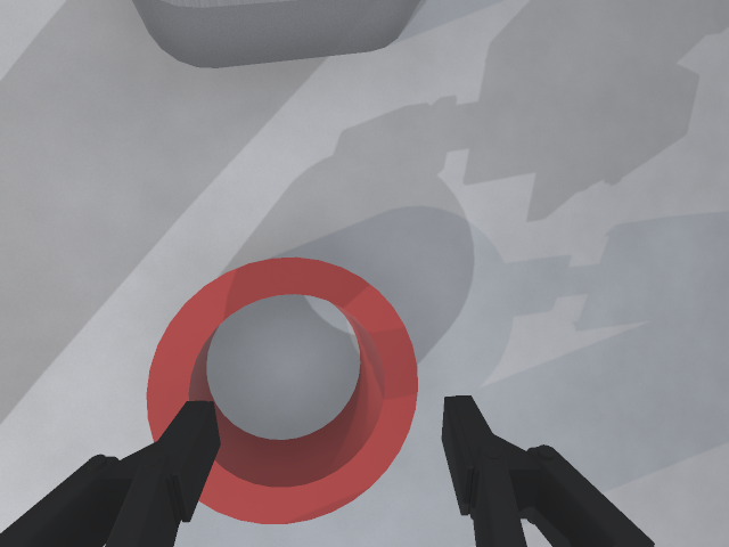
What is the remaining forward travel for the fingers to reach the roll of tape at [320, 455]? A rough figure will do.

approx. 3 cm

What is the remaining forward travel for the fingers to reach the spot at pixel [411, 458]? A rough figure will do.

approx. 6 cm

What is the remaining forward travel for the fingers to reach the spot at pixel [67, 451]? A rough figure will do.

approx. 3 cm

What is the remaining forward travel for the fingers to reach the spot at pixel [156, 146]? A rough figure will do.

approx. 9 cm

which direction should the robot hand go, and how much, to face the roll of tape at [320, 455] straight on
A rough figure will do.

left 1 cm / down 4 cm

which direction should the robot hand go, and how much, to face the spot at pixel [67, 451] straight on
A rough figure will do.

left 12 cm / down 4 cm

